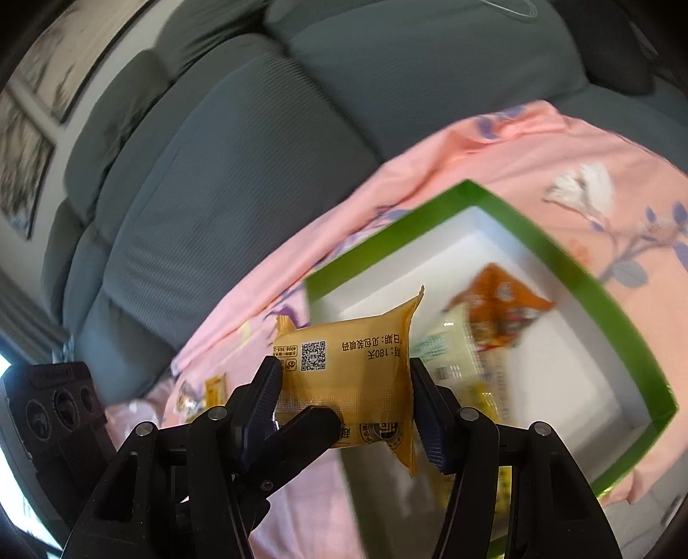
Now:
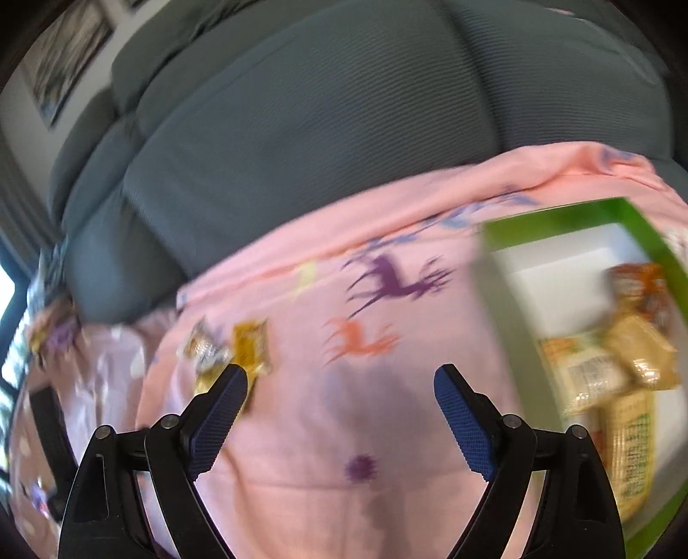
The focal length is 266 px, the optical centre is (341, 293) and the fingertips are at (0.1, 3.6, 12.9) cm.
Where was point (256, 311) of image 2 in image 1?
[219, 367]
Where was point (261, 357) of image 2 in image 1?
[222, 401]
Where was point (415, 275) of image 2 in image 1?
[304, 317]
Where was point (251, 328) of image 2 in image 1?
[215, 381]
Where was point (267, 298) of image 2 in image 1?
[225, 355]
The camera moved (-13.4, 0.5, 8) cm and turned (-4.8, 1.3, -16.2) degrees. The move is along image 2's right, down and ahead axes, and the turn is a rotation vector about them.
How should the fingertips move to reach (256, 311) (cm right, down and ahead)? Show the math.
In image 1: (219, 367)
Lens distortion: too large to triangulate
Depth ≈ 34.7 cm
Right of the camera ≈ -11.6 cm
Down from the camera ≈ 2.4 cm
From the fingertips = (right, down, depth) - fingertips = (-11.6, 2.4, 34.7) - (0.1, 3.6, 12.9) = (-11.7, -1.2, 21.8) cm
Between the fingers? no
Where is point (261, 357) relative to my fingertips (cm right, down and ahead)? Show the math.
In image 1: (222, 401)
Lens distortion: too large to triangulate
Depth ≈ 27.6 cm
Right of the camera ≈ -8.8 cm
Down from the camera ≈ 6.9 cm
From the fingertips = (right, down, depth) - fingertips = (-8.8, 6.9, 27.6) - (0.1, 3.6, 12.9) = (-8.9, 3.3, 14.7) cm
Between the fingers? no
